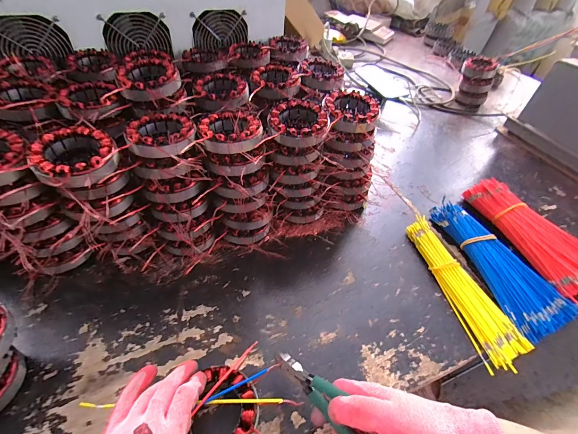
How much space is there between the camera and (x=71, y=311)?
40.2 centimetres

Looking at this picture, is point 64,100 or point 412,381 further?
point 64,100

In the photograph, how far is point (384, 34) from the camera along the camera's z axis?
1306mm

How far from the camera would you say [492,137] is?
2.644 ft

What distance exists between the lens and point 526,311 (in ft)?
1.405

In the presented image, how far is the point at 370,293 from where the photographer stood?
0.455 meters

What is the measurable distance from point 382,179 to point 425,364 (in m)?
0.370

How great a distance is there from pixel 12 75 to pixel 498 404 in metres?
0.919

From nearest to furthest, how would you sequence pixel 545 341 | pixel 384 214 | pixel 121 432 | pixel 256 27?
pixel 121 432, pixel 384 214, pixel 256 27, pixel 545 341

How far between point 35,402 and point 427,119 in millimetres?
955

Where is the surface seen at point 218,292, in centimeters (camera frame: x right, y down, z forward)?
(-10.2, 11.0, 44.0)

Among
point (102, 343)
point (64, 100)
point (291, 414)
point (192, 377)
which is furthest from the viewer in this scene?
point (64, 100)

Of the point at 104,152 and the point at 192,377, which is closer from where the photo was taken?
the point at 192,377

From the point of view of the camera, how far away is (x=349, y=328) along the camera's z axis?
16.24 inches

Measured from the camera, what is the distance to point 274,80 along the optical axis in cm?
56.2

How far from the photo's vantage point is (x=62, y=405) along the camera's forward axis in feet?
1.074

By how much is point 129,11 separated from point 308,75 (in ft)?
1.118

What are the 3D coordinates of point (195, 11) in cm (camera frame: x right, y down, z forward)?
(-18.0, -39.5, 58.3)

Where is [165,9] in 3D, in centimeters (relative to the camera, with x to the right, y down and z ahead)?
(-22.8, -38.4, 56.2)

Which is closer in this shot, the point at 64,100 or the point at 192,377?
the point at 192,377

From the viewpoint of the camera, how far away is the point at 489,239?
1.662 feet

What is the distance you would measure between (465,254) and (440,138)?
398 millimetres

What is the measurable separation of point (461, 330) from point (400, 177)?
0.335 metres
